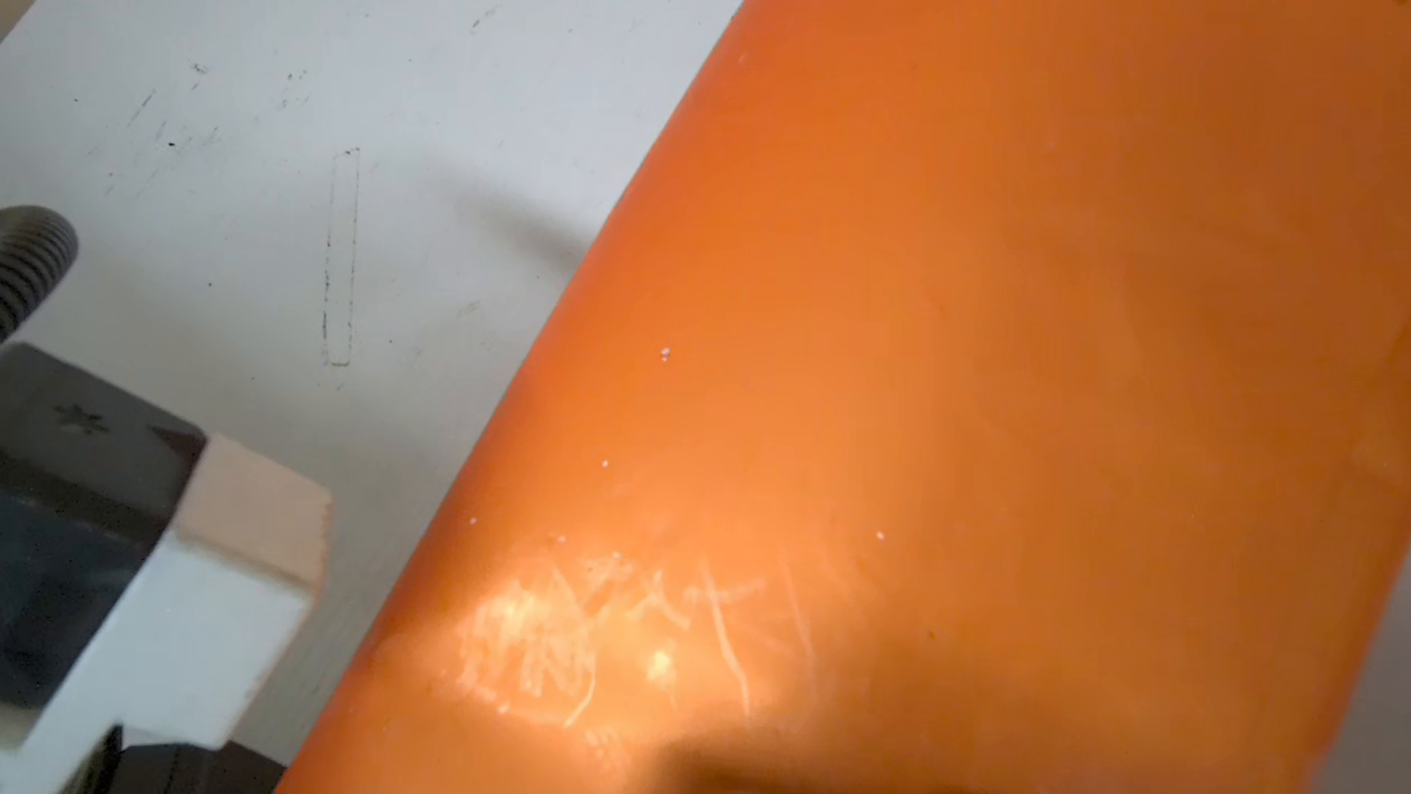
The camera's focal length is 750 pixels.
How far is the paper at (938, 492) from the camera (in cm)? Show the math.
Actual size ≈ 12.6 cm
Edge pixels: (541, 336), (1362, 660)
Size in pixels = √((1362 − 541)² + (660 − 336)²) = 883 px
Distance from the camera = focal length × actual size ÷ size in pixels = 750 × 12.6 ÷ 883 = 10.7 cm
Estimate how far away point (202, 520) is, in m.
0.09
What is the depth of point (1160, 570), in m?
0.09
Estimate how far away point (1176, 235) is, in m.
0.10
